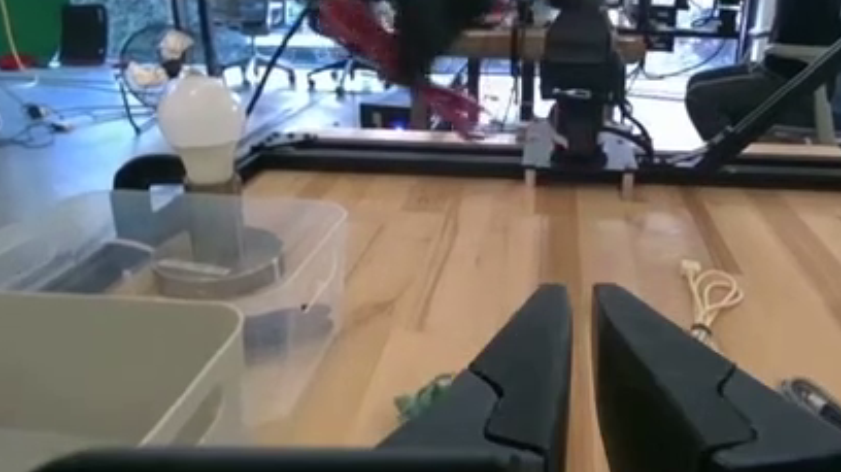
Question: sideways move needed to align with the light bulb? Tell me briefly.
Answer: That's 23.8cm to the left.

Question: The white bin located at <11, 380>: how far above or below the gripper axis, as the wrist camera sees it? Tell me briefly.
Answer: Move 13.4cm down.

Question: What's the sideways correction so the jaws line up with the white bin located at <11, 380>? Tell me briefly.
Answer: 25.8cm to the left, approximately.

Question: How far forward until the jaws are level with the light bulb? Tell me briefly.
Answer: Roughly 36.3cm.

